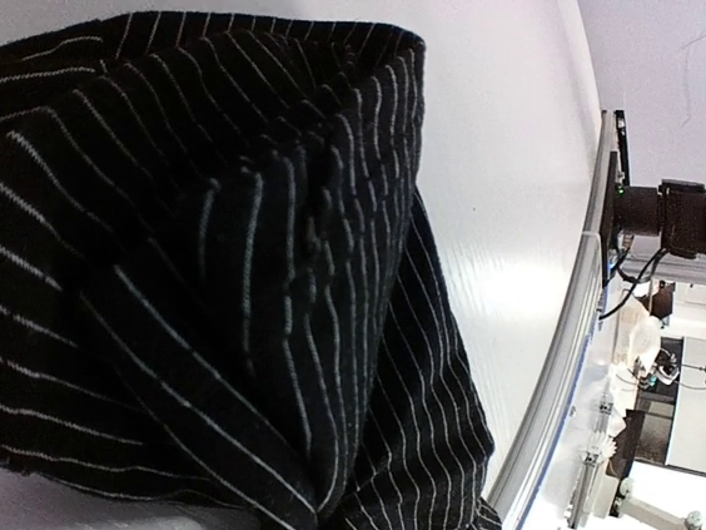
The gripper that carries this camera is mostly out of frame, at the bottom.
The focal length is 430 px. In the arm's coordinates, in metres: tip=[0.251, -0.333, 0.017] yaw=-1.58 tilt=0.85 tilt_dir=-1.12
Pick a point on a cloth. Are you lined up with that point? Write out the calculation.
Cloth: pixel (183, 303)
Going straight down, the gripper lands at: (268, 494)
Gap right in the image ~ -0.033 m
Gap up in the image ~ 0.055 m
Image right, in the arm's axes = (cos(yaw), sin(yaw)) = (cos(-1.58), sin(-1.58)) = (-0.009, -1.000)
Image up, in the arm's axes = (-sin(yaw), cos(yaw)) = (1.000, -0.009)
Move = gap right * image right + gap up * image up = -0.033 * (-0.009, -1.000) + 0.055 * (1.000, -0.009) = (0.055, 0.033) m
New position = tip + move = (0.251, -0.333) + (0.055, 0.033) = (0.306, -0.300) m
Distance to move = sqrt(0.055**2 + 0.033**2) = 0.064 m
Lined up (within 0.02 m)? 0.064 >= 0.02, so no
